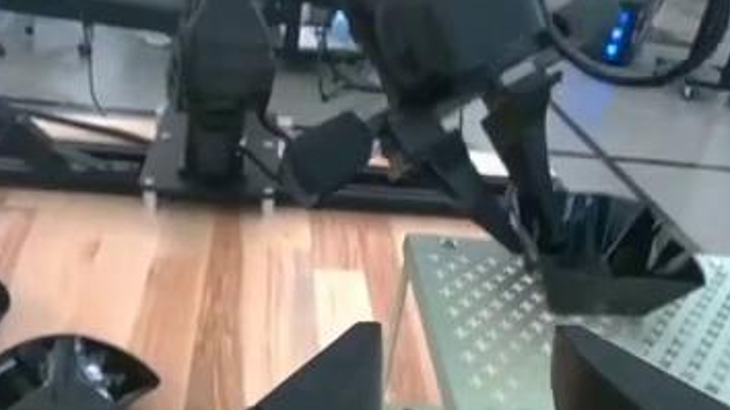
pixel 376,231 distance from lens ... 644 millimeters.
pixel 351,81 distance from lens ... 3413 millimeters.
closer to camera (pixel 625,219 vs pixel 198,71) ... Pixel 625,219.
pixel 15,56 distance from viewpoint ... 3252 millimeters.
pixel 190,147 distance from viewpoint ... 638 millimeters.
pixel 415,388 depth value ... 456 millimeters.
